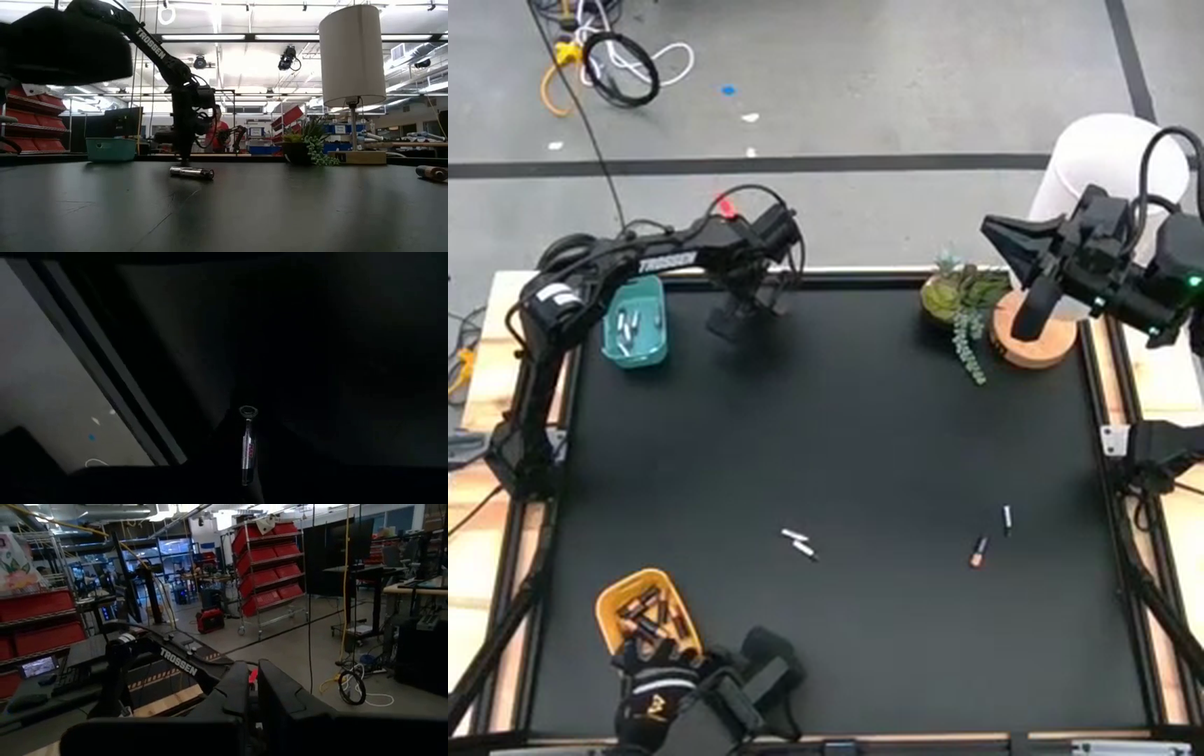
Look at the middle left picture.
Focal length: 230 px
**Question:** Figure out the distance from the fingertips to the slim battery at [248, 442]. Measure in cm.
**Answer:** 1.4 centimeters

